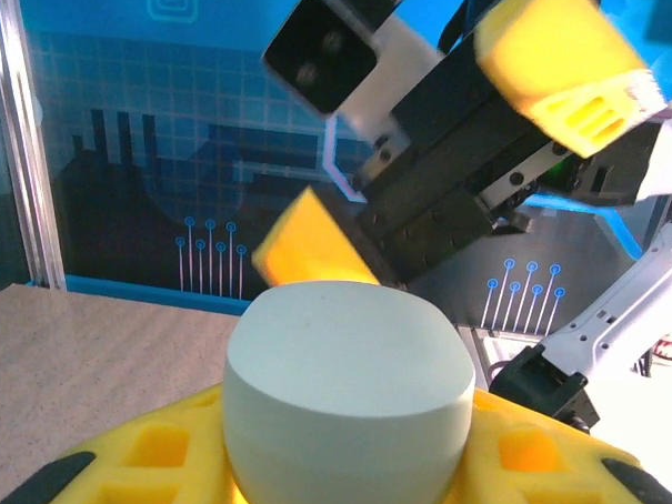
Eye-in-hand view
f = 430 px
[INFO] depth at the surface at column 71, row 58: 26.0 in
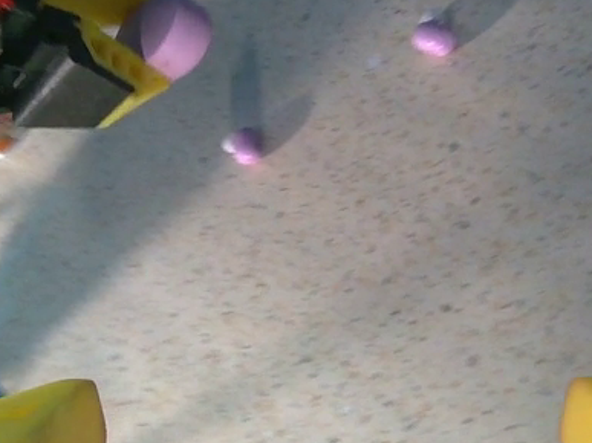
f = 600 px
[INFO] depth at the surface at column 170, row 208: 14.3 in
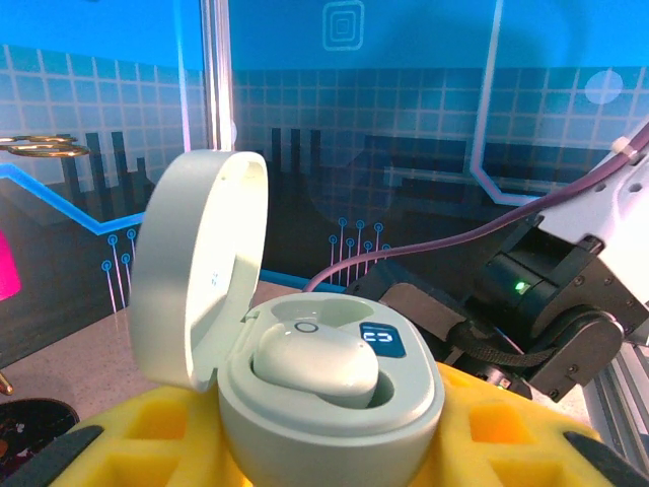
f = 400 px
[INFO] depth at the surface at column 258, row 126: 31.2 in
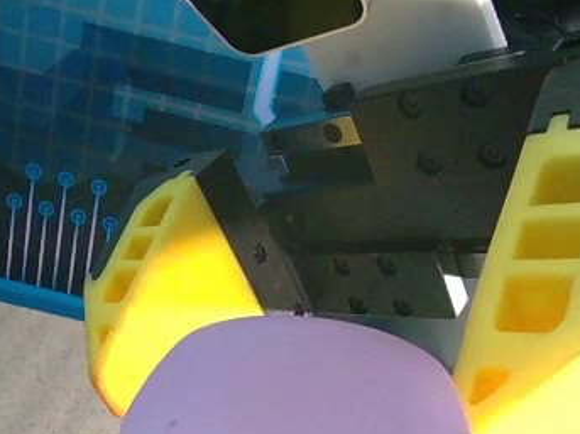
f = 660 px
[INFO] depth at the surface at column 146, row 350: 6.3 in
